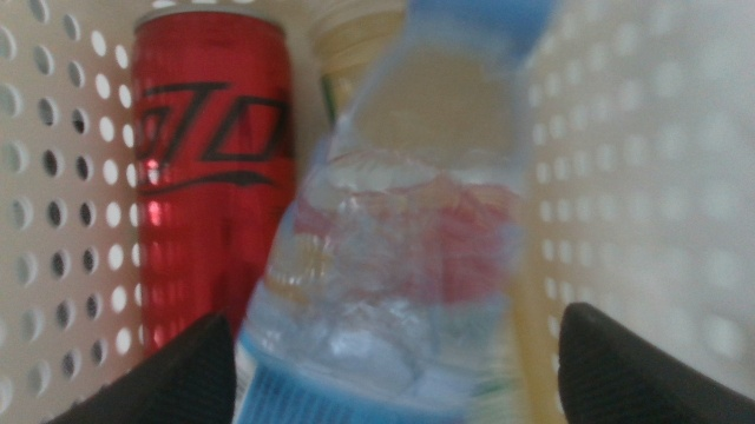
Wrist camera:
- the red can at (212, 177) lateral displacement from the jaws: left by 6.2 centimetres
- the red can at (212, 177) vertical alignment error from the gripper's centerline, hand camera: up by 1.3 centimetres
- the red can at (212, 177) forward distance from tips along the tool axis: 7.9 centimetres
